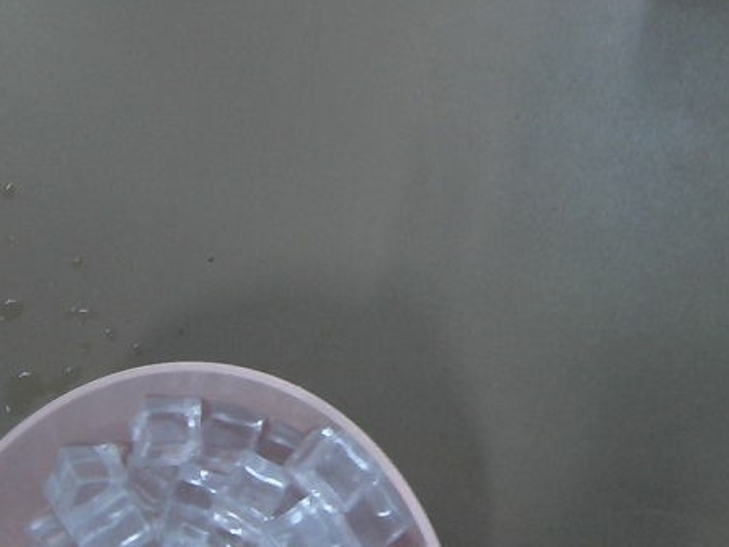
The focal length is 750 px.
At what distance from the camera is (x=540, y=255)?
14.03 inches

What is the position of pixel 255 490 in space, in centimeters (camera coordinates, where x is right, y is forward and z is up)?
(-4.2, 30.0, -8.3)

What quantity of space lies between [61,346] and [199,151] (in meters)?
0.124

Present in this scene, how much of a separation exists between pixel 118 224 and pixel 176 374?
0.158 meters

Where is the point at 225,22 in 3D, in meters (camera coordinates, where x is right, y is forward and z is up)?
(-0.080, 0.436, 0.145)

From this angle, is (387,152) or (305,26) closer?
(387,152)

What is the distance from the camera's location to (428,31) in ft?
1.323

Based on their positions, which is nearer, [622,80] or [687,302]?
[687,302]

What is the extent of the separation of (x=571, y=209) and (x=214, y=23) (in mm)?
233

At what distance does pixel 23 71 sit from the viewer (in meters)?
0.460

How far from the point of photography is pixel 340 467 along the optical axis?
0.280 meters

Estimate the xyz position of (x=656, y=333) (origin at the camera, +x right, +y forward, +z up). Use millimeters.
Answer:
(132, 335, -28)

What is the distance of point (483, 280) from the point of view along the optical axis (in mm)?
360

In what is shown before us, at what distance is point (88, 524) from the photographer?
306 mm

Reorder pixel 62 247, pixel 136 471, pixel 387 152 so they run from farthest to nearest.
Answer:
pixel 62 247 > pixel 387 152 > pixel 136 471

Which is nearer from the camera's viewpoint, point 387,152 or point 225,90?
point 387,152

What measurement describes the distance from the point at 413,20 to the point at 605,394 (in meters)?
0.222

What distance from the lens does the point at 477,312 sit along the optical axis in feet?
1.171

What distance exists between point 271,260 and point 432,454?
12.6 centimetres

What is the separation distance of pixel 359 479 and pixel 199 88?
0.248 meters

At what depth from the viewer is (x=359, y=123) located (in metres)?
0.398

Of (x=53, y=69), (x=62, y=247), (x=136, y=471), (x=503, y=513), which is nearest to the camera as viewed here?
(x=136, y=471)

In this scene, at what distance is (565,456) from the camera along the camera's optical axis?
33.1 centimetres
